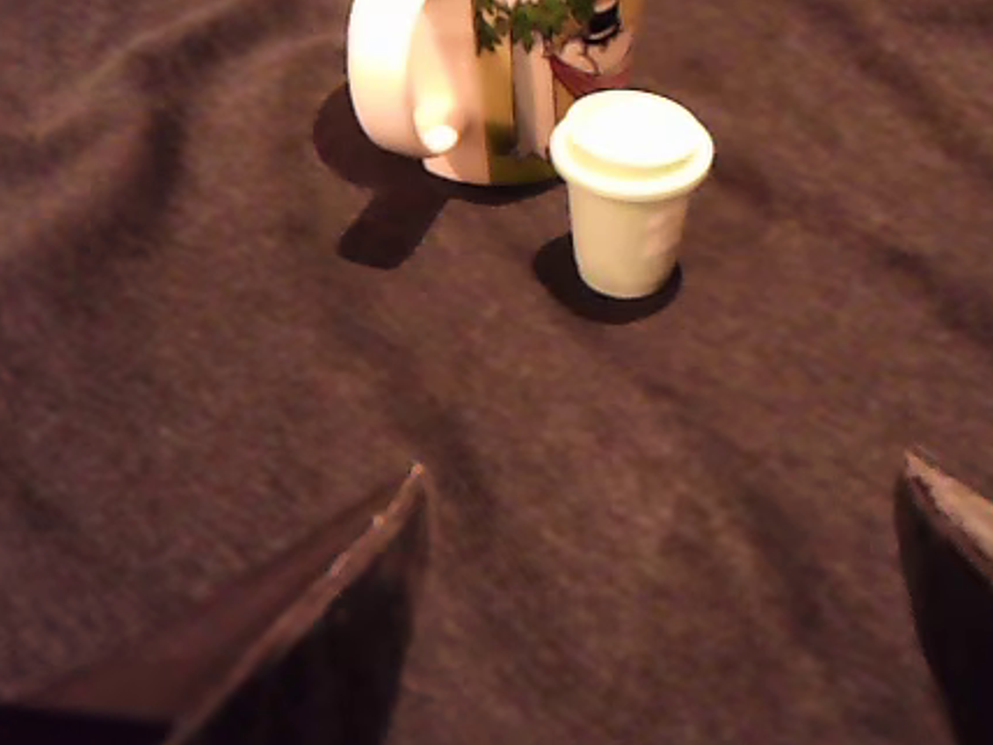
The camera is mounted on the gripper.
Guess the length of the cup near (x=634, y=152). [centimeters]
4.9cm
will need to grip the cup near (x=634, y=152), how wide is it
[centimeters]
3.1cm
